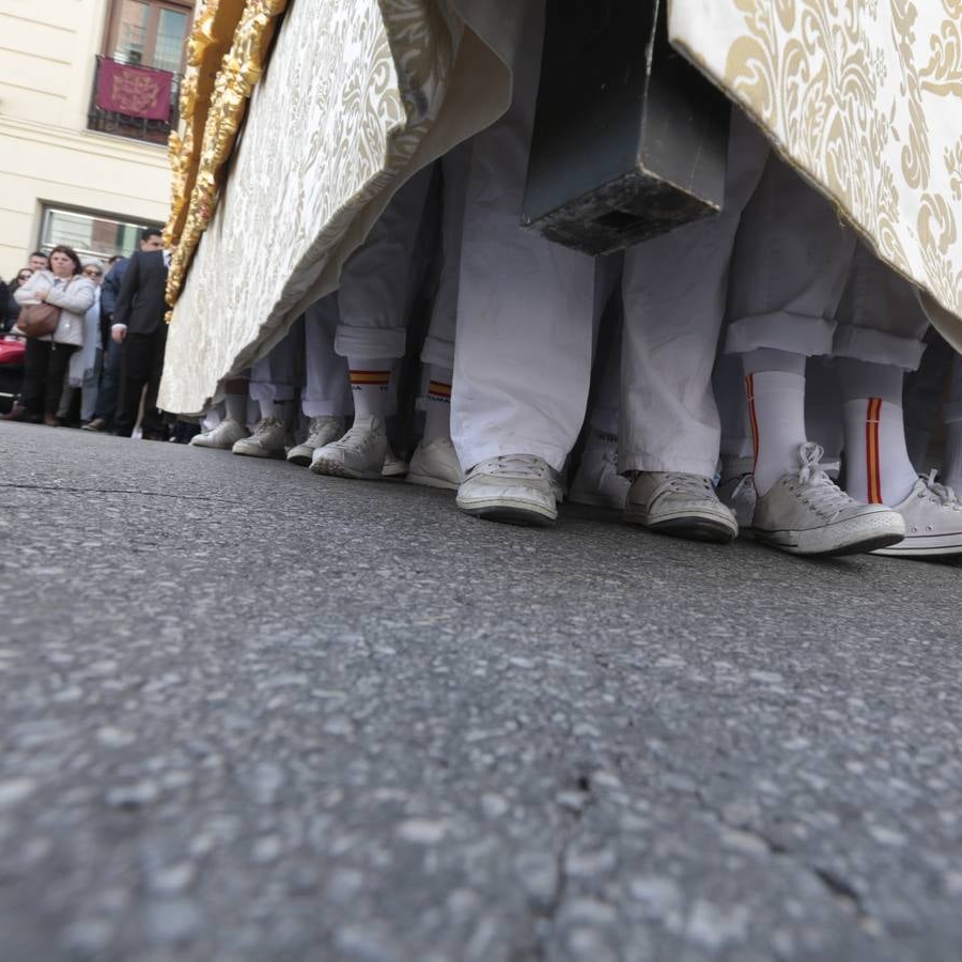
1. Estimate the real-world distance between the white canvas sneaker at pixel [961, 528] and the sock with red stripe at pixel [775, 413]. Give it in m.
In the real scene, the white canvas sneaker at pixel [961, 528] and the sock with red stripe at pixel [775, 413] are separated by 0.32 meters, point to point.
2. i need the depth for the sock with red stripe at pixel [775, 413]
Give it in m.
The distance from the camera to the sock with red stripe at pixel [775, 413] comes out to 1.32 meters.
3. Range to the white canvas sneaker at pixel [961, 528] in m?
The camera depth at the white canvas sneaker at pixel [961, 528] is 1.33 meters.
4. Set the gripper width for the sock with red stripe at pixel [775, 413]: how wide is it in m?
A gripper closing on the sock with red stripe at pixel [775, 413] needs an opening of about 0.08 meters.
